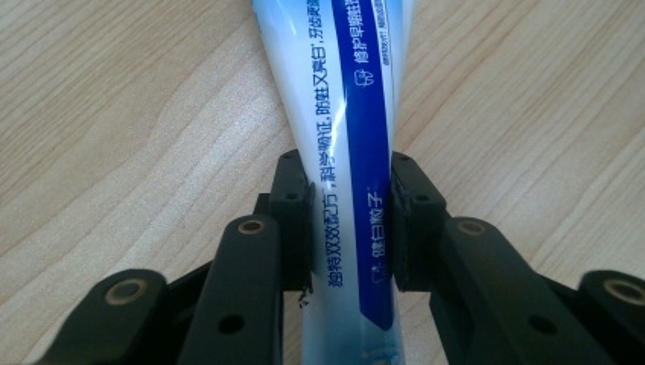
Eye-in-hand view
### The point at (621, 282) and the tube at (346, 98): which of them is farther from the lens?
It's the tube at (346, 98).

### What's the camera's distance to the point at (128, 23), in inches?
Looks like 4.6 inches.

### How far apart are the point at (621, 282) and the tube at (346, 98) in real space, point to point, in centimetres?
They're about 6.9 centimetres apart.

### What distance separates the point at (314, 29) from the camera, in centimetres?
The camera is 8.4 centimetres from the point at (314, 29).

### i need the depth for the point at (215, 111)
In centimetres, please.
Its depth is about 11.8 centimetres.

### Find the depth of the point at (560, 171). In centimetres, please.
The camera is 13.1 centimetres from the point at (560, 171).

